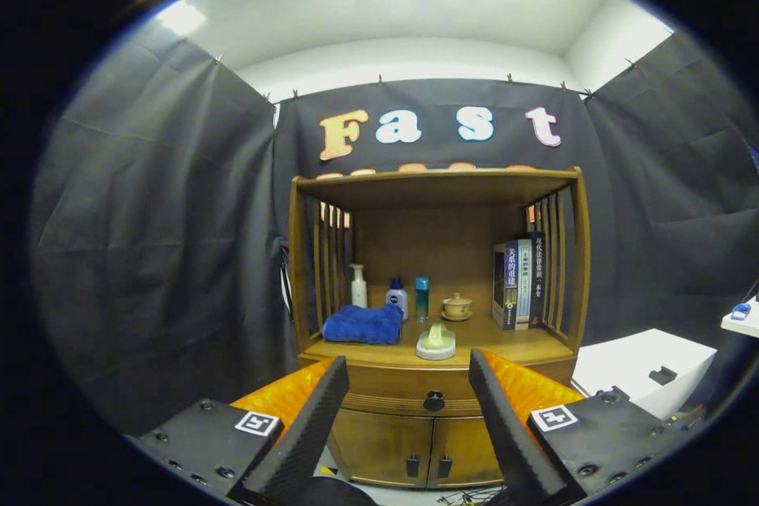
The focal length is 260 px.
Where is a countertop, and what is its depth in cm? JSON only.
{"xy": [514, 345], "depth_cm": 50.8}
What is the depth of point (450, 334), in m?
0.537
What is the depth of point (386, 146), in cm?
137.4
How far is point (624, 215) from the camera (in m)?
1.093
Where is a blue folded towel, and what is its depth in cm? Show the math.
Position in the image: (363, 325)
Edges: (323, 327), (402, 323)
Span in pixels = sqrt((402 - 323)**2 + (327 - 323)**2) = 79 px
True span ~ 17.6 cm
Depth = focal length * true span / span in pixels = 260 * 17.6 / 79 = 57.9 cm
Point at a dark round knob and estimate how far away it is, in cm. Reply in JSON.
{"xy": [434, 401], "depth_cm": 39.9}
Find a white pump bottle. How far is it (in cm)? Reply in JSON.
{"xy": [358, 286], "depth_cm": 75.7}
